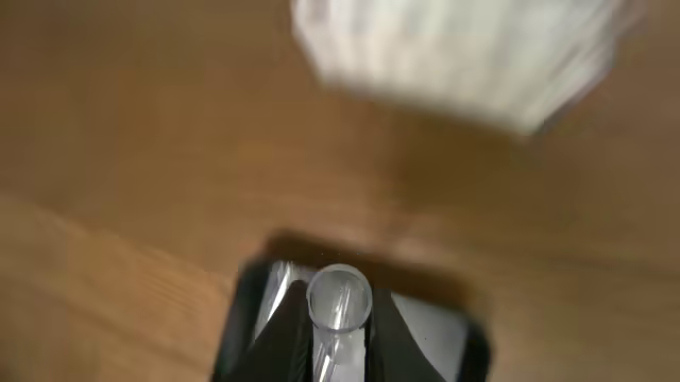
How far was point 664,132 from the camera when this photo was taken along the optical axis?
27.2 centimetres

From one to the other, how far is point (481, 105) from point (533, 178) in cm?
7.5

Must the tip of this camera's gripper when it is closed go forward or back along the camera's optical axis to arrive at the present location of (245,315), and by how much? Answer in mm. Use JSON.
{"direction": "forward", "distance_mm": 179}

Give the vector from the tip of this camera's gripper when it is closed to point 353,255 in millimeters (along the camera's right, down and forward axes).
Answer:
(13, 22, 200)

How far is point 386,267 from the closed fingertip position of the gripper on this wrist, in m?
0.200

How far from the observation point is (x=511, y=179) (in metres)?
0.287

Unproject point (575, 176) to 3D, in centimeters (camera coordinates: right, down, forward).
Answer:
(19.1, -1.4, 27.9)

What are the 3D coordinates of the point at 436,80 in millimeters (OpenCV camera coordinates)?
(87, -102, 310)

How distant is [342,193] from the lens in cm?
31.0

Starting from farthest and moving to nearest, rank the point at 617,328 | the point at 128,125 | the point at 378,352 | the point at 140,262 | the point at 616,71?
the point at 128,125, the point at 140,262, the point at 616,71, the point at 617,328, the point at 378,352

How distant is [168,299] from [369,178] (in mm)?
219

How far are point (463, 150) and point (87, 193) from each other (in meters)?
0.374

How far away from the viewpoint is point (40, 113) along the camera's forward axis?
384 mm

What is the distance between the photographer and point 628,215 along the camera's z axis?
0.879 ft

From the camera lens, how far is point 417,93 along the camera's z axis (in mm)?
310

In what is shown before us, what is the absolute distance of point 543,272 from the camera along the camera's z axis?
0.893ft

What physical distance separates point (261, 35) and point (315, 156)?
14.0 centimetres

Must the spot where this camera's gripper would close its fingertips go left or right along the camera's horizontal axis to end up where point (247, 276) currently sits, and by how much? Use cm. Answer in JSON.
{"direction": "left", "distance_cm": 7.3}

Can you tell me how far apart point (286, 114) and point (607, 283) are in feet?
0.987

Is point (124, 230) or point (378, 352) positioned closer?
point (378, 352)

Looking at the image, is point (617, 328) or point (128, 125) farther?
point (128, 125)

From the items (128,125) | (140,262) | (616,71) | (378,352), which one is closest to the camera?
(378,352)

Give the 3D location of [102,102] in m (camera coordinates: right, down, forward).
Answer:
(-0.253, -0.099, 0.371)

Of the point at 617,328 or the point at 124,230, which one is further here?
the point at 124,230

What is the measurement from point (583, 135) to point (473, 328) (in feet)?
0.594

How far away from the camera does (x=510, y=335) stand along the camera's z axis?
0.884 feet

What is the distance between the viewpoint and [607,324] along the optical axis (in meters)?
0.259
